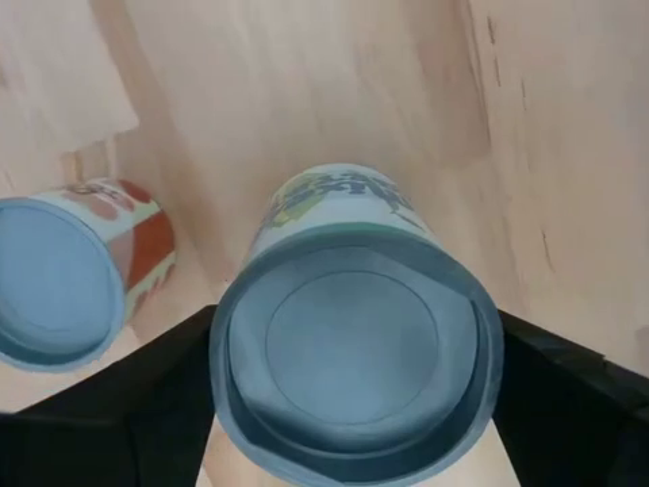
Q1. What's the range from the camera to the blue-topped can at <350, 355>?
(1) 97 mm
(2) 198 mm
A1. (1)

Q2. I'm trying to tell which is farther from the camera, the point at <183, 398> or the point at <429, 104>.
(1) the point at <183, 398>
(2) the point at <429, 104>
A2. (2)

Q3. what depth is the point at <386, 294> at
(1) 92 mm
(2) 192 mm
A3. (1)

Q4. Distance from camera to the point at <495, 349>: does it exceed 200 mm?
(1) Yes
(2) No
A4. (2)

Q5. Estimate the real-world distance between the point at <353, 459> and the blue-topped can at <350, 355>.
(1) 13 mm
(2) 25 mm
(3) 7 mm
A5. (2)

